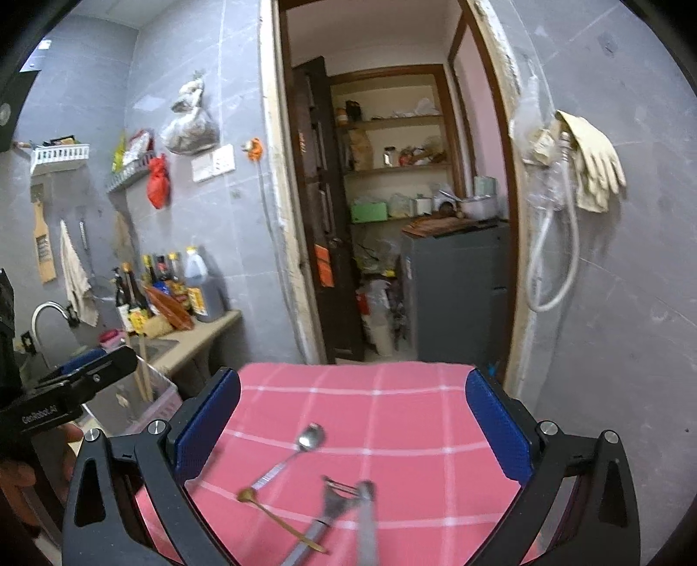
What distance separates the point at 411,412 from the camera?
0.343 metres

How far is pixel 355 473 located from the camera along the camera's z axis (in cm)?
27.2

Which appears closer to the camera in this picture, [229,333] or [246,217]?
[246,217]

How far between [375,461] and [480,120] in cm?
165.2

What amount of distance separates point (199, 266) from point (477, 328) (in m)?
1.161

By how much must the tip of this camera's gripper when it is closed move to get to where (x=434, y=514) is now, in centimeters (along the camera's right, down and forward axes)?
(8.3, 18.6, 6.1)

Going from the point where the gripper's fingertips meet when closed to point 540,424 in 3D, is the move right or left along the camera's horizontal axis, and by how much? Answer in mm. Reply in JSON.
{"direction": "right", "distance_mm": 59}

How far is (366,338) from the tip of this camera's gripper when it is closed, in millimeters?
1757

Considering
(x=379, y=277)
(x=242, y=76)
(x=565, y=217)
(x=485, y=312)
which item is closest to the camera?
(x=565, y=217)

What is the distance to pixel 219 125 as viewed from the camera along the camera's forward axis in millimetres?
657

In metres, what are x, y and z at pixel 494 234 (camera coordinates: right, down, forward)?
(0.616, -0.251, 1.004)

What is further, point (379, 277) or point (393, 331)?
point (379, 277)

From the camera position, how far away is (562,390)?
2.002 feet

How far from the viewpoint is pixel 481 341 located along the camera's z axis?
115.2 centimetres

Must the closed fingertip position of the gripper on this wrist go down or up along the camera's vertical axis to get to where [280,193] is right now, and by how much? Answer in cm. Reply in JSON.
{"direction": "up", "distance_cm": 32.7}

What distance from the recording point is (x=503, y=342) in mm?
877

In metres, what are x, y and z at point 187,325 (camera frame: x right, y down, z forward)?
(-0.519, 0.102, 0.743)

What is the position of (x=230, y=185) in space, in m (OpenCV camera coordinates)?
(-0.370, -0.335, 0.724)

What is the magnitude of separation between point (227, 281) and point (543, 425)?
3.008ft

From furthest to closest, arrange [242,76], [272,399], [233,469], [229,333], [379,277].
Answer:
[379,277] → [229,333] → [242,76] → [272,399] → [233,469]

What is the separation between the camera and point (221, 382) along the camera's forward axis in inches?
3.53

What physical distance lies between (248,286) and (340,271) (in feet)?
2.665

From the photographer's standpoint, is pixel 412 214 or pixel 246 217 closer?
pixel 246 217

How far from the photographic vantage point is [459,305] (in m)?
1.106

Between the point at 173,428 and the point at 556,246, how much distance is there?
85.1 centimetres

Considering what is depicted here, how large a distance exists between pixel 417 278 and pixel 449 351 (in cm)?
39.6

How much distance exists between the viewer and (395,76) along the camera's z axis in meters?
1.491
